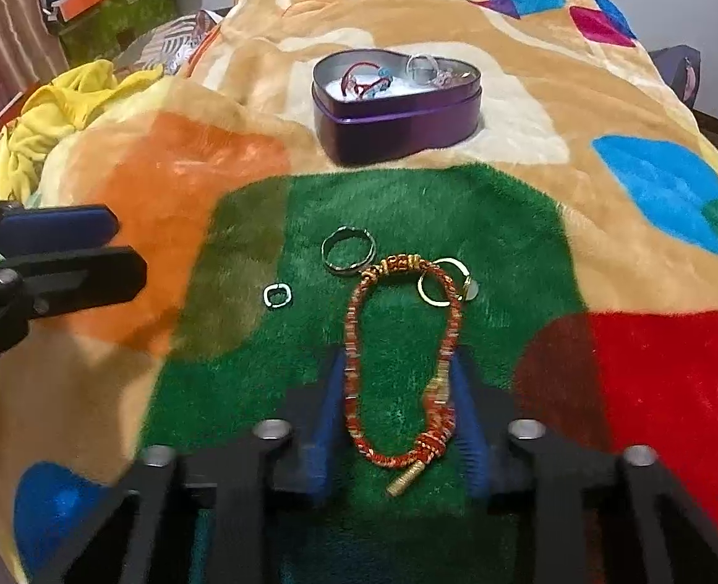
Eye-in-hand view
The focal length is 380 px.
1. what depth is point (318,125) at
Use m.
The camera is 0.193 m from point (318,125).
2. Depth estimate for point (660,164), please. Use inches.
It's 6.5 in away.
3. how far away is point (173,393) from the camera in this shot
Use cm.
Maybe 11.2 cm.
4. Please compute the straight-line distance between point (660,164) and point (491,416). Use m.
Around 0.200 m.
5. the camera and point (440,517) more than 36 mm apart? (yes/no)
yes
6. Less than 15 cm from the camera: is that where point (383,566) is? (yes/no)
yes
